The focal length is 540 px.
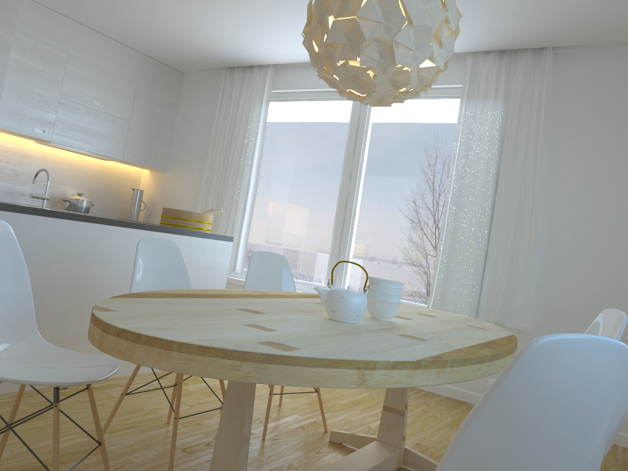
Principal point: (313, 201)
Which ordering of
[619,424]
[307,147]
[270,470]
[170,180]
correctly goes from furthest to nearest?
[170,180]
[307,147]
[270,470]
[619,424]

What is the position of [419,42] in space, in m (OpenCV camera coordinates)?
(0.39, -0.59, 2.02)

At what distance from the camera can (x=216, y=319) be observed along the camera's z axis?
1.51 meters

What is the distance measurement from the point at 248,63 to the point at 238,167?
1.07m

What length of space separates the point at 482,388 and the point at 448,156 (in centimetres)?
183

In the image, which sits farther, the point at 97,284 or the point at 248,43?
the point at 248,43

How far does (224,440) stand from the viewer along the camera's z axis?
157 centimetres

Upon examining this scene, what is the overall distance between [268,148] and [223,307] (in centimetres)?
385

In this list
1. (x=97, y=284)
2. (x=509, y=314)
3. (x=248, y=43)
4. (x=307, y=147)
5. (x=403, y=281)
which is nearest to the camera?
(x=97, y=284)

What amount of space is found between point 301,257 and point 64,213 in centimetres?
255

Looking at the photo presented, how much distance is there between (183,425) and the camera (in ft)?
8.82

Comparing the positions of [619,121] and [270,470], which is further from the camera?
[619,121]

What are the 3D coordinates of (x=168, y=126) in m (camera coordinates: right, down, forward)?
(-1.63, -0.85, 6.10)

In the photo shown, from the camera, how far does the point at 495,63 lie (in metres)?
4.28

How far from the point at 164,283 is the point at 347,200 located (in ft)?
8.50

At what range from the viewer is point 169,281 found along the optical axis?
104 inches

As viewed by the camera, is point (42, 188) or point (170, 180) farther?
point (170, 180)

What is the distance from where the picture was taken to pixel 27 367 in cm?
174

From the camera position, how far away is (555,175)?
3.98 metres

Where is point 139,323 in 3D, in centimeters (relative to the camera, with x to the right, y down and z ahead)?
(-41, 29, 129)

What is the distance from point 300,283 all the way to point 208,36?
2.41 metres

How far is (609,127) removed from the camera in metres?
3.84

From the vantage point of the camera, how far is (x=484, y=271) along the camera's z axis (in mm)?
4049
